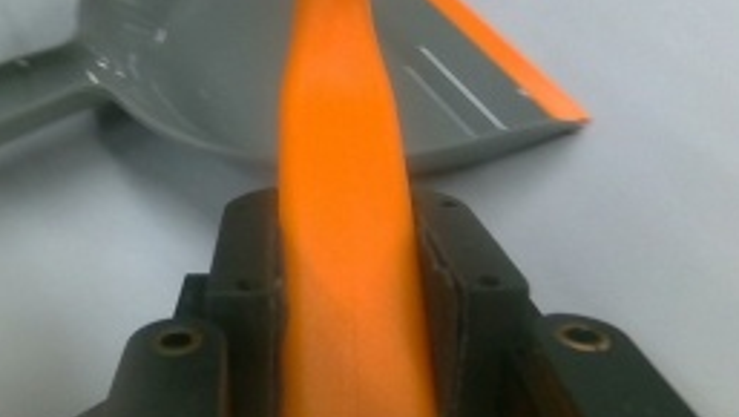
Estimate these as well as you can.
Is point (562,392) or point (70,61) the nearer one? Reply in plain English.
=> Point (562,392) is closer.
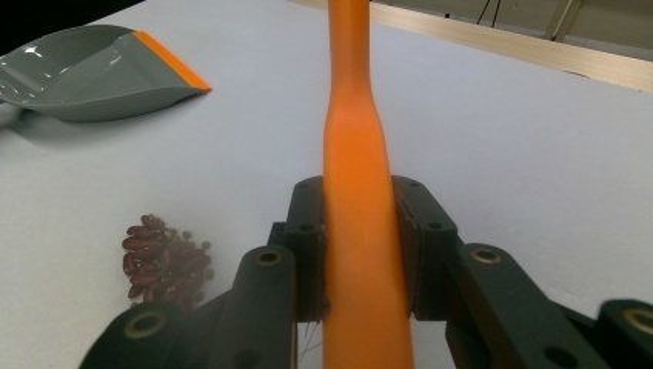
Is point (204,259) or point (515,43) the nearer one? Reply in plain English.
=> Point (204,259) is closer.
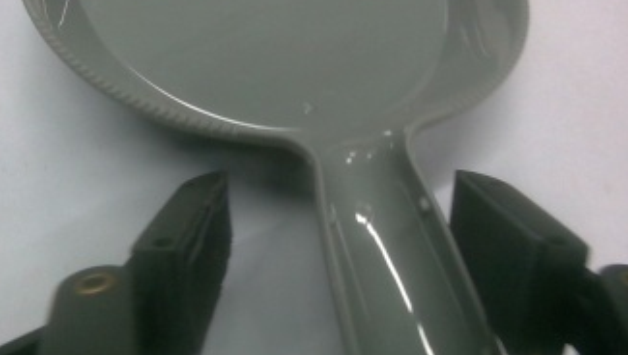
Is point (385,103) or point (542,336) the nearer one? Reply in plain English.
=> Point (542,336) is closer.
